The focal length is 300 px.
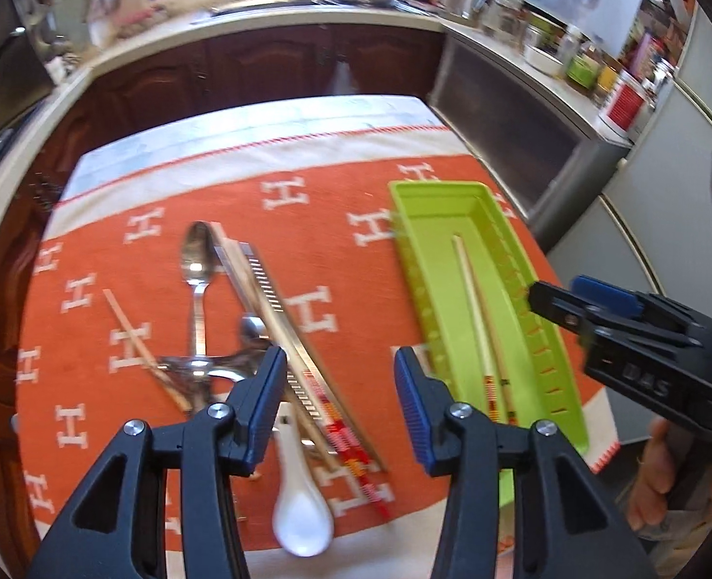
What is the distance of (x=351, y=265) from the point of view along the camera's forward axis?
0.919 ft

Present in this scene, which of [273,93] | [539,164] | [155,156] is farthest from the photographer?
[273,93]

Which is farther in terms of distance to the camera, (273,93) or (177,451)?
(273,93)

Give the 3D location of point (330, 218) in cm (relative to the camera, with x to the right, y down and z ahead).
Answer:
(-2.6, -7.3, 30.4)

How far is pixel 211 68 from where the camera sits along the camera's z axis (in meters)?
0.57

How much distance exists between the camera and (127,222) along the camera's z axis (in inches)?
10.77

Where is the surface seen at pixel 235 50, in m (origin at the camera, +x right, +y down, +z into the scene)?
(-0.318, -0.639, 0.559)

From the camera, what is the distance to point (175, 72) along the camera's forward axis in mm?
532

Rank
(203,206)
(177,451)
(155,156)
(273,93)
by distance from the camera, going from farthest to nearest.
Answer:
(273,93)
(155,156)
(203,206)
(177,451)

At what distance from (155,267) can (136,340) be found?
0.08 metres

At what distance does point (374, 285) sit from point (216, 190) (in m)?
0.21

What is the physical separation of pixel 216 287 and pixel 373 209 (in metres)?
0.18

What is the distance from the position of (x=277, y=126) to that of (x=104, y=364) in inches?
15.18

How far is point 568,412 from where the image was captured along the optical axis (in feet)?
0.64

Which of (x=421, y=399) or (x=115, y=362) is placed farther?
(x=115, y=362)

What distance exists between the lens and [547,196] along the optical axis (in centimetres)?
57.9

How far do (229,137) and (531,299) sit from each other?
42.0 centimetres

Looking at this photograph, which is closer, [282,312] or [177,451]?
[177,451]

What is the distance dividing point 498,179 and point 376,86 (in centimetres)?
50.0

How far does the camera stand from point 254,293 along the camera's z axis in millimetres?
251

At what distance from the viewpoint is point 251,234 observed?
0.28 m

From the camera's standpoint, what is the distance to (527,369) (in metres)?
0.24

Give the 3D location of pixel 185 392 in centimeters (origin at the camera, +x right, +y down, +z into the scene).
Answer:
(-13.6, 8.5, 20.3)
